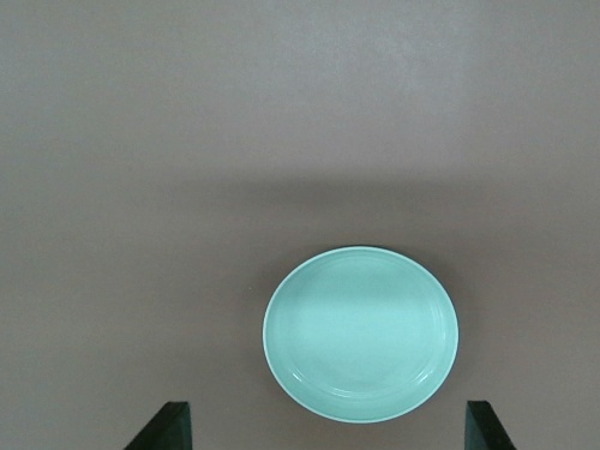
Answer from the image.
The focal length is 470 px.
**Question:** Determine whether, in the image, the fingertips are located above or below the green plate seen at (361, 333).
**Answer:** below

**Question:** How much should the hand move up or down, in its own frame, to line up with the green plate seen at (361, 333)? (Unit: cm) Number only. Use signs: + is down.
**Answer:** 7.0

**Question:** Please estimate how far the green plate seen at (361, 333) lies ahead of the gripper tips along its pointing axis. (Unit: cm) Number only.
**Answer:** 32.5

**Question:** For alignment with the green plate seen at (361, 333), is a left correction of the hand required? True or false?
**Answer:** false

